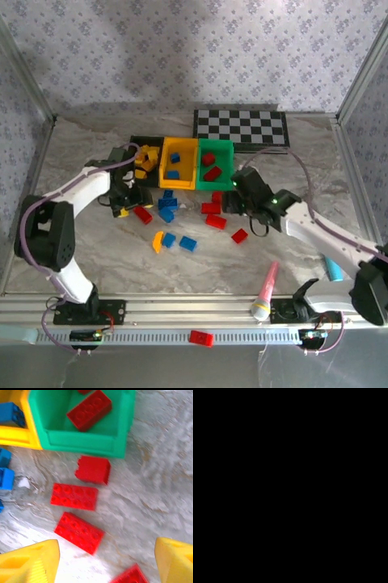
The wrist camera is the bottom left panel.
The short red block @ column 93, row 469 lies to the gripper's left.
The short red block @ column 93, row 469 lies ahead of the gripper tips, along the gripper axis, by 13 cm.
